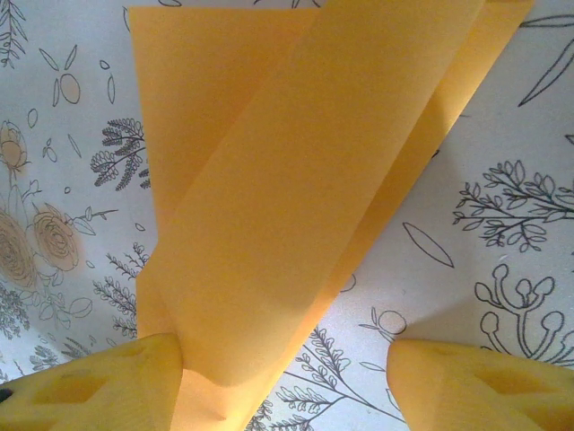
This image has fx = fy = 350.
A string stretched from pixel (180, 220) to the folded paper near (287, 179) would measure 3.4 cm.
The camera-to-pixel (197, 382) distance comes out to 10.5 cm.
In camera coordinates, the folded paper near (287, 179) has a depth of 7.7 cm.
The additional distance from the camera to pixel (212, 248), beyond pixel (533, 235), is 2.2 cm.
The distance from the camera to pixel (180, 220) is 9.2 cm.
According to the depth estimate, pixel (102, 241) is 12.8 cm from the camera.
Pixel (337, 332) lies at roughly 9.5 cm from the camera.
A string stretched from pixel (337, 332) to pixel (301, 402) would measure 3.2 cm.
